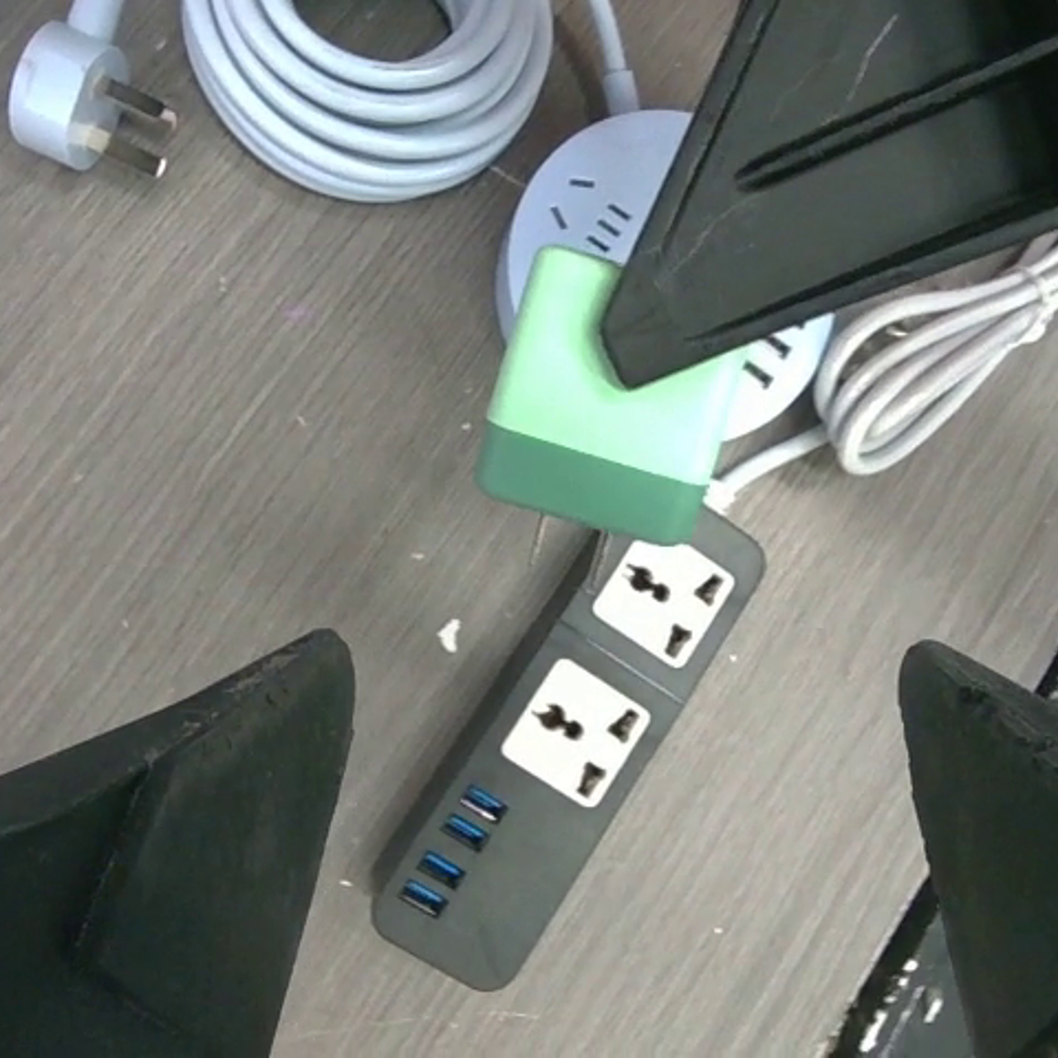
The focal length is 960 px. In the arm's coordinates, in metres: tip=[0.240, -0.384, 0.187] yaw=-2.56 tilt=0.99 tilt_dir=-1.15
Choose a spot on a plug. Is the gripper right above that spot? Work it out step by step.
Plug: pixel (71, 93)
Where the gripper would land: (507, 637)
Offset right in the picture ~ -0.124 m
Offset up in the picture ~ 0.146 m
Picture right, in the arm's axes = (cos(yaw), sin(yaw)) = (cos(-2.56), sin(-2.56)) = (-0.836, -0.549)
Picture up, in the arm's axes = (-sin(yaw), cos(yaw)) = (0.549, -0.836)
Move = offset right * picture right + offset up * picture up = -0.124 * (-0.836, -0.549) + 0.146 * (0.549, -0.836) = (0.184, -0.054) m
New position = tip + move = (0.240, -0.384) + (0.184, -0.054) = (0.424, -0.438) m
Length of the move = sqrt(0.184**2 + (-0.054)**2) = 0.192 m
Lined up (within 0.02 m)? 0.192 >= 0.02, so no
